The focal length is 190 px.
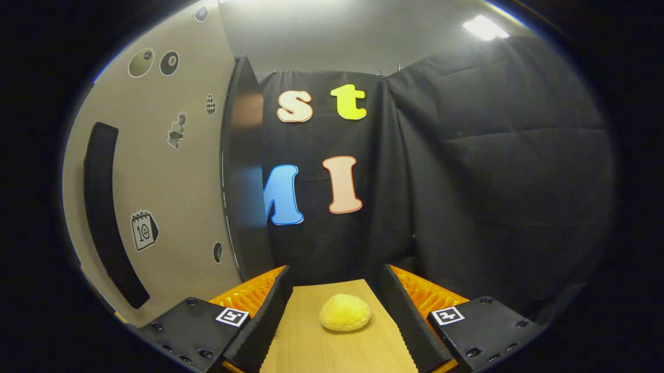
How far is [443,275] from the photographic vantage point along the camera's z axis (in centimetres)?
70.3

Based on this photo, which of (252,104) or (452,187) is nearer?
(252,104)

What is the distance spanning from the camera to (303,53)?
1.01 metres

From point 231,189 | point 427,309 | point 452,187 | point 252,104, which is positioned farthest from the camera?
point 452,187

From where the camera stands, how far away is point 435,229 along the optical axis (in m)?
0.77

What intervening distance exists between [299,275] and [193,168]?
2.578 ft

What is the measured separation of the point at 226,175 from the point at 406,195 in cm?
79.7

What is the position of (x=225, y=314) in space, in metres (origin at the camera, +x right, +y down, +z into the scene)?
(-0.052, 0.068, 0.057)

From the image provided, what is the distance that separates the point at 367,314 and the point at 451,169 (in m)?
0.76

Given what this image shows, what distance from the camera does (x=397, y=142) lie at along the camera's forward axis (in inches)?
35.78

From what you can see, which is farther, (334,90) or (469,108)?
(334,90)

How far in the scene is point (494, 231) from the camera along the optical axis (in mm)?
542

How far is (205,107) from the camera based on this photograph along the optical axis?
9.78 inches

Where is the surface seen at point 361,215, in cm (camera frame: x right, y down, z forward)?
(14.3, 15.9, 88.8)

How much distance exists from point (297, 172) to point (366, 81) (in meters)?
0.80

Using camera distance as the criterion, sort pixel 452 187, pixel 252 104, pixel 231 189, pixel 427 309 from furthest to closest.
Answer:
1. pixel 452 187
2. pixel 252 104
3. pixel 231 189
4. pixel 427 309

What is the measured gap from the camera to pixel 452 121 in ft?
2.33

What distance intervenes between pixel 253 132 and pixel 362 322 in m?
0.74

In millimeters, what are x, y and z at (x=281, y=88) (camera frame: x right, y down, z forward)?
(-302, -656, 930)

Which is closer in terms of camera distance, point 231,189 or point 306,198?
point 231,189

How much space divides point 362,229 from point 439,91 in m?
0.92

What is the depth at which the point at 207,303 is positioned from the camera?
0.06 meters

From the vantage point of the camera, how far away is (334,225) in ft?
2.81
